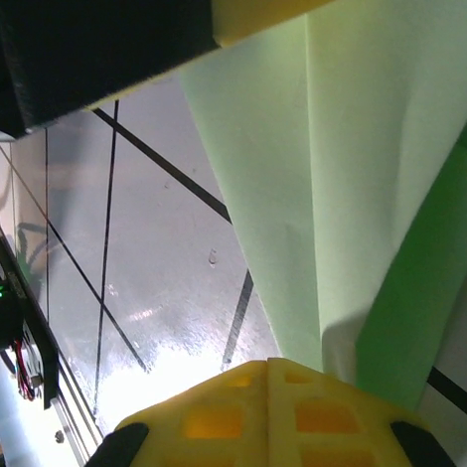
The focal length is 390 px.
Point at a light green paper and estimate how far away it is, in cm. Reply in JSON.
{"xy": [400, 337], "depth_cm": 8.2}
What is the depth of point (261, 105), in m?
0.103
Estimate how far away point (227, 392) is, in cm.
7.4
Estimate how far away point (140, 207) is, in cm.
16.4
